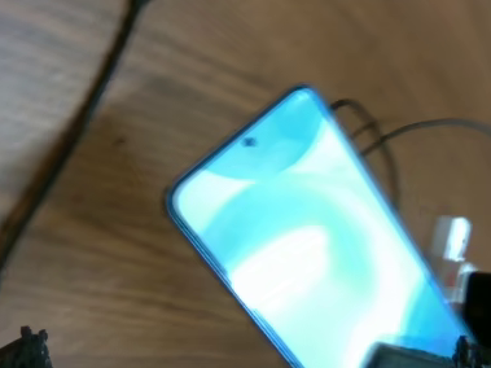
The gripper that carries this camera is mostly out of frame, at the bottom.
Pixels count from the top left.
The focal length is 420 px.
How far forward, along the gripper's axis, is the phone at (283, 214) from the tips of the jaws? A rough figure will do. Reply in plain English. Depth-wise, along the approach, the phone at (283, 214) lies in front of the fingers by 6 cm.
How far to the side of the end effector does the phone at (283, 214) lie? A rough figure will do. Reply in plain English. To line the gripper up with the phone at (283, 214), it needs to move 1 cm to the right.
